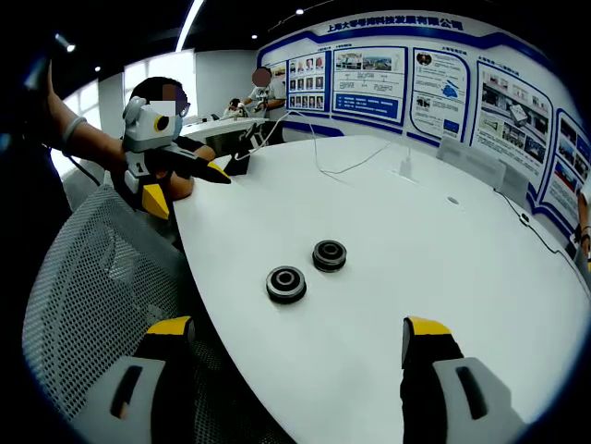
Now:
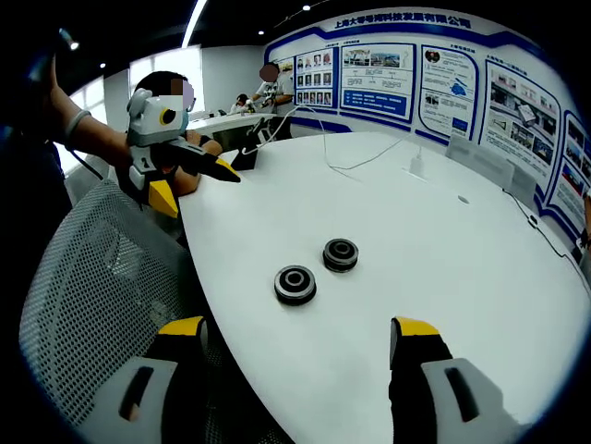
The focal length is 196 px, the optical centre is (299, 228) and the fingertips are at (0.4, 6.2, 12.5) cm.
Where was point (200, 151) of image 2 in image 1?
[193, 155]
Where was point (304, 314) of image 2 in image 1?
[295, 313]
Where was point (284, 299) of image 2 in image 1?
[276, 298]
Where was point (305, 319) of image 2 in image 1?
[296, 317]
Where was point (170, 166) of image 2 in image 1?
[164, 172]
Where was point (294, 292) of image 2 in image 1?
[284, 291]
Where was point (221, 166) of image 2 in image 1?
[213, 170]
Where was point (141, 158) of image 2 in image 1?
[136, 163]
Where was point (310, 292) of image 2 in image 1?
[301, 291]
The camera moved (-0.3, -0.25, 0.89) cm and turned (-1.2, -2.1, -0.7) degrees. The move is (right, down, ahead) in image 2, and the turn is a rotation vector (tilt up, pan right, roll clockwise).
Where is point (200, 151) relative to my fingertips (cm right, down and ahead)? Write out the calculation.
Match in image 1: (193, 155)
Lens distortion: too large to triangulate
Estimated depth ≈ 22.2 cm
Right of the camera ≈ -13.0 cm
Down from the camera ≈ -10.2 cm
Offset = (right, down, depth) − fingertips = (-13.0, -10.2, 22.2) − (0.4, 6.2, 12.5) = (-13.4, -16.4, 9.7) cm
Between the fingers? no
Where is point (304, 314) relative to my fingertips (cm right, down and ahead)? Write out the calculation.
Match in image 1: (295, 313)
Lens distortion: small
With the camera's turn undone = (295, 313) rotated by (1.2, 2.1, 0.7) degrees = (301, 308)
Parallax in y = 308 − 314 = -6 px, too small to triangulate
Estimated depth ≈ 18.1 cm
Right of the camera ≈ 0.5 cm
Down from the camera ≈ 8.6 cm
Offset = (right, down, depth) − fingertips = (0.5, 8.6, 18.1) − (0.4, 6.2, 12.5) = (0.1, 2.4, 5.6) cm
Between the fingers? no
